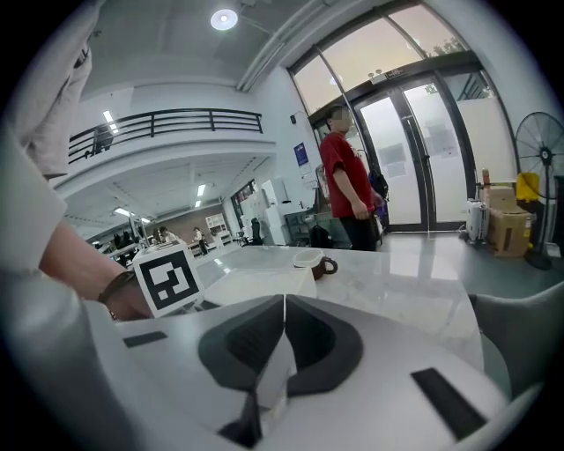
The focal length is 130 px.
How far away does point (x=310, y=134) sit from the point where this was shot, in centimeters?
248.3 centimeters.

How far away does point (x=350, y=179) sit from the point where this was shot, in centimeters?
88.9 centimeters.

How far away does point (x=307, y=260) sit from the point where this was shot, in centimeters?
40.9 centimeters.

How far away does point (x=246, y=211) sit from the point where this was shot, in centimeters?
515.4 centimeters.

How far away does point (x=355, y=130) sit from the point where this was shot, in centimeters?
194.5 centimeters.

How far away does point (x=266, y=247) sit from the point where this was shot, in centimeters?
88.9 centimeters.

